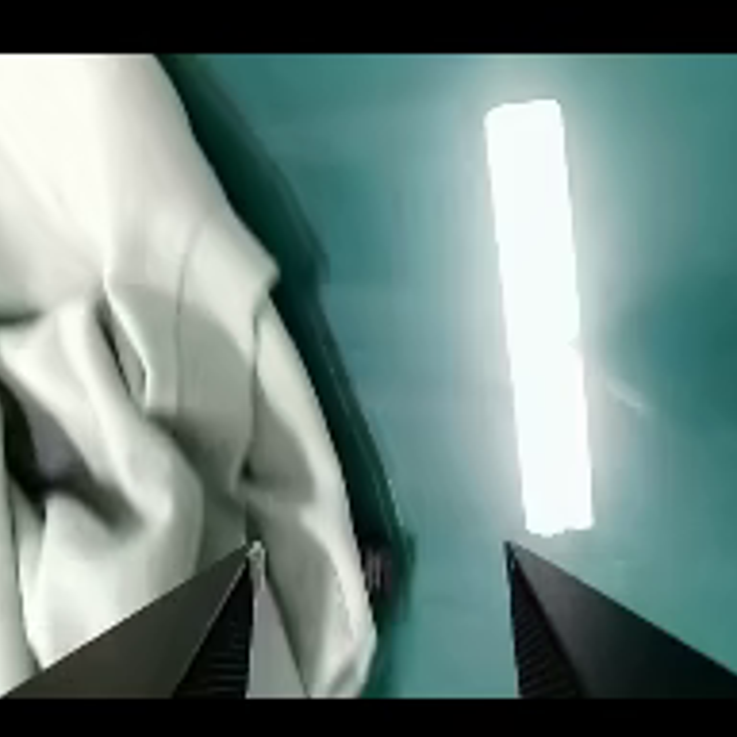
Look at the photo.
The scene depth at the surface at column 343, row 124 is 24.0 cm.
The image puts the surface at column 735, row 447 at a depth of 21.3 cm.
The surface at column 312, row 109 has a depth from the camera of 24.2 cm.
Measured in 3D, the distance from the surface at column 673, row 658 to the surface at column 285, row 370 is 14.6 cm.
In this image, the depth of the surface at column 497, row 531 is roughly 25.0 cm.
